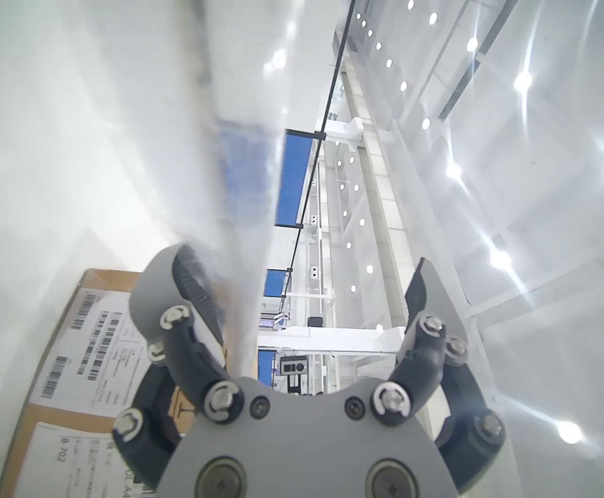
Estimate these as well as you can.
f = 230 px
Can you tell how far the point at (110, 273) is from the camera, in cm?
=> 21.4cm.
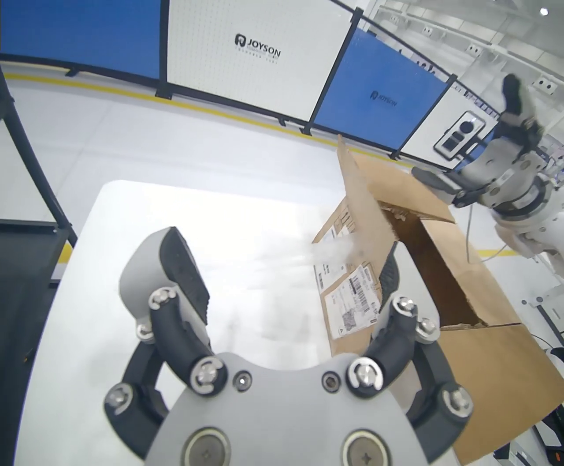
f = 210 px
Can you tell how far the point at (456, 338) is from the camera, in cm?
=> 25.3cm.
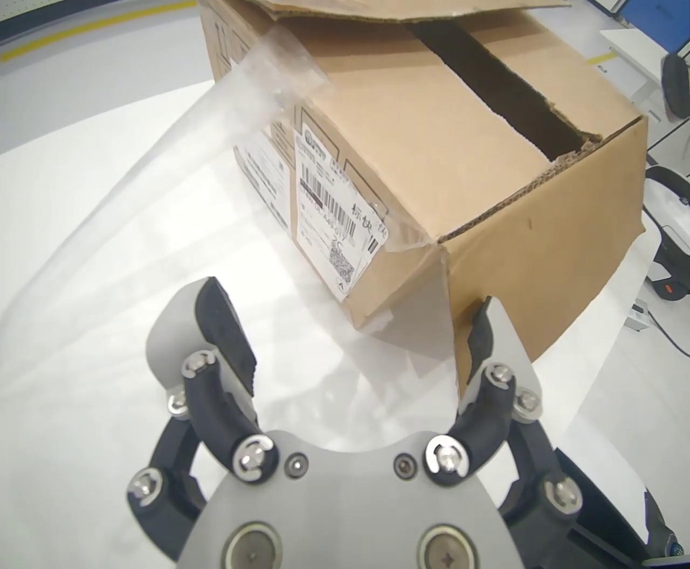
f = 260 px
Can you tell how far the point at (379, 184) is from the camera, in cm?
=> 12.0cm.
